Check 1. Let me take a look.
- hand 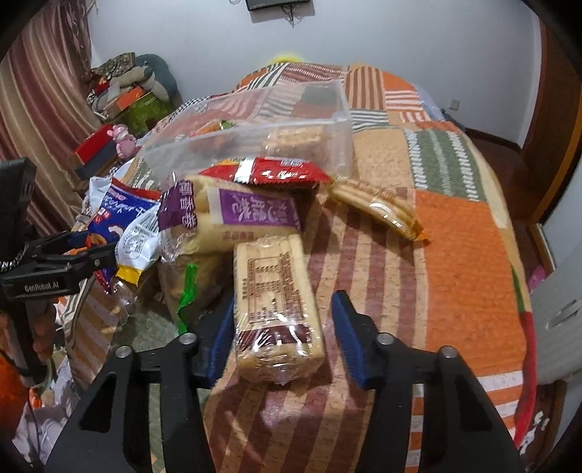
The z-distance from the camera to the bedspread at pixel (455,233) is 7 inches.
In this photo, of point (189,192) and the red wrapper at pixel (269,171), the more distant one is the red wrapper at pixel (269,171).
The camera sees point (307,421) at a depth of 4 inches.
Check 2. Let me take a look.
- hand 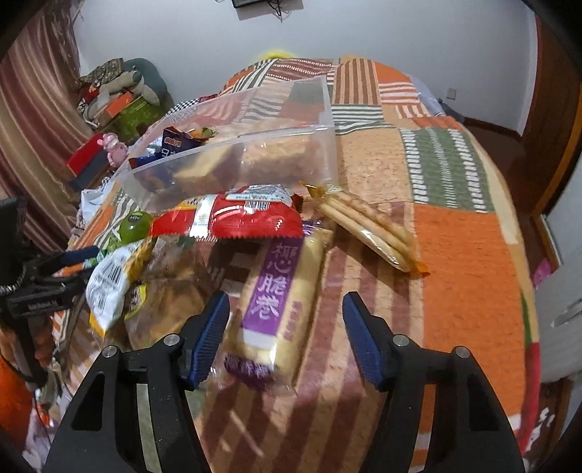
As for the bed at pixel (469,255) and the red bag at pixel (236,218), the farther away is the bed.
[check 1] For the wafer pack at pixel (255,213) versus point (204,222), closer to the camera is point (204,222).
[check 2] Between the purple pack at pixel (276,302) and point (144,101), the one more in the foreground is the purple pack at pixel (276,302).
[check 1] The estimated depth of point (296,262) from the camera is 5 inches.
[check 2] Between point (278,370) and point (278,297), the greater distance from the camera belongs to point (278,297).
